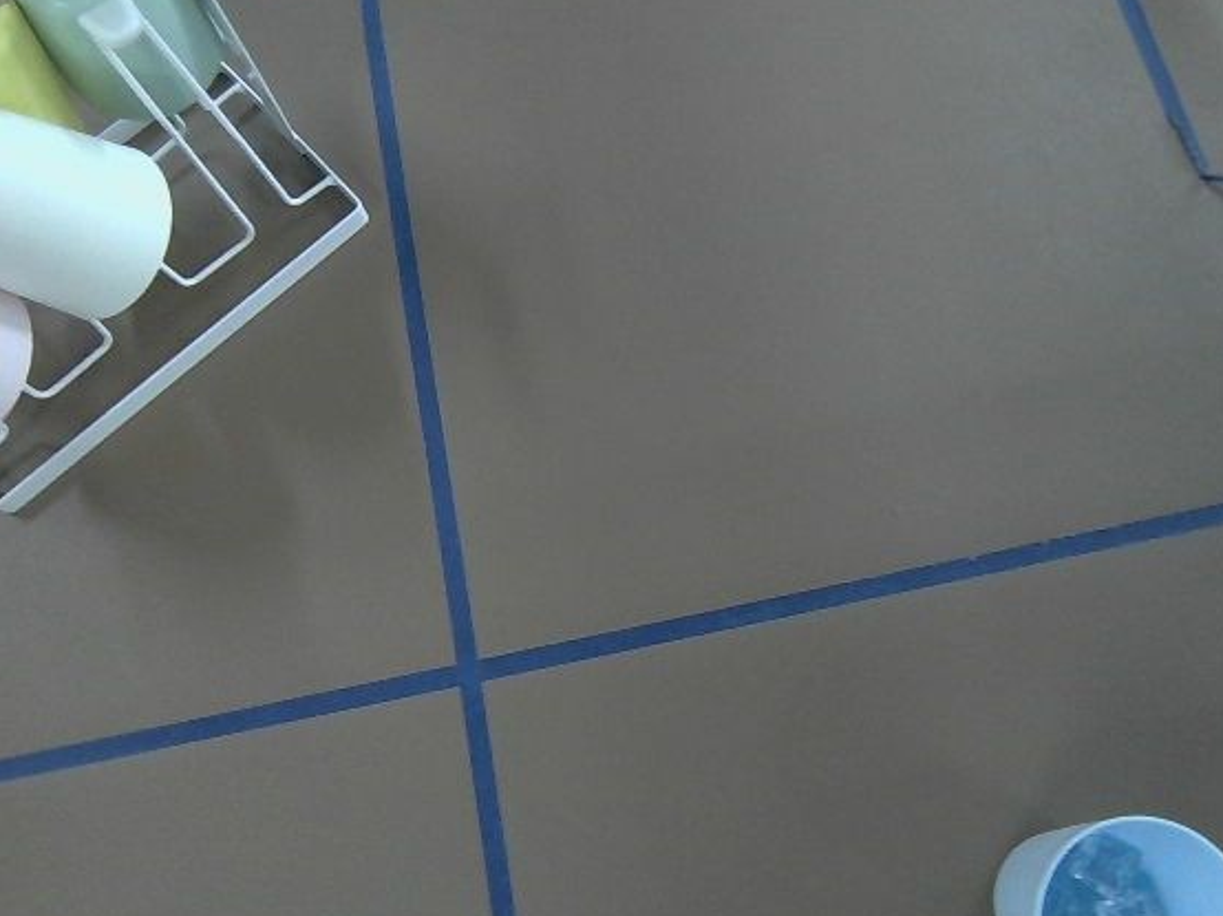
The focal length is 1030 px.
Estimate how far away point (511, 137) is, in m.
0.535
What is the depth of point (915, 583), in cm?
46.9
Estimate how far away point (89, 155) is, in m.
0.403
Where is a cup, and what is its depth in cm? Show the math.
Pixel: (47, 212)
Edges: (11, 291), (60, 128)
Span in pixels = √((60 − 11)² + (291 − 128)²) = 170 px
Physical span ≈ 6.6 cm
Distance = focal length × physical span / span in pixels = 1030 × 6.6 / 170 = 40.0 cm
